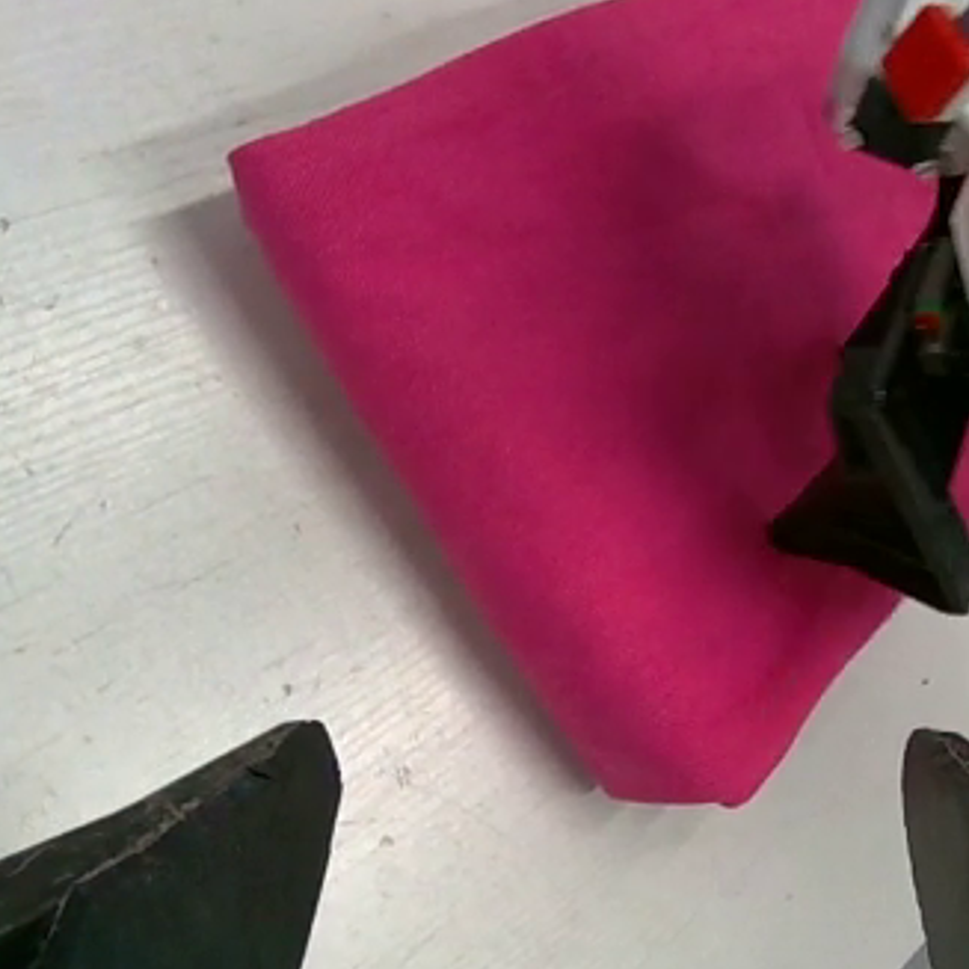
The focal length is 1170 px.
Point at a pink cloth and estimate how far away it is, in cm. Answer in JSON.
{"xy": [582, 259], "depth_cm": 34.9}
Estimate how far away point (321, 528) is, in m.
0.337
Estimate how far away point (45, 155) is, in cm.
29.2
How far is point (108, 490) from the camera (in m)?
0.300
